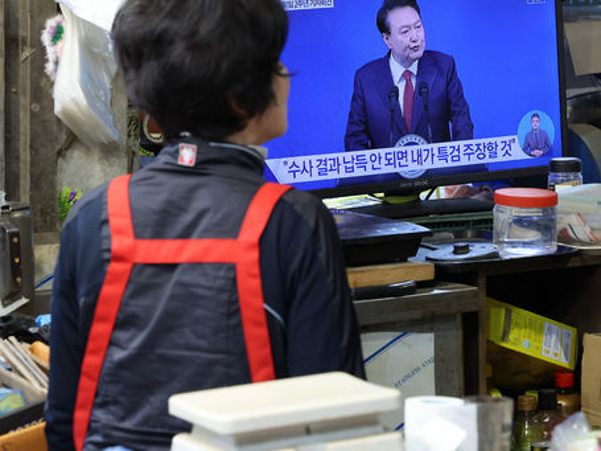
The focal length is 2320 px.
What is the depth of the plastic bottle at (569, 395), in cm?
594.9
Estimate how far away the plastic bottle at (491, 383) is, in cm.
609.8
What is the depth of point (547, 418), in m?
5.750
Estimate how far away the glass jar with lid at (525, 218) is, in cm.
593.0
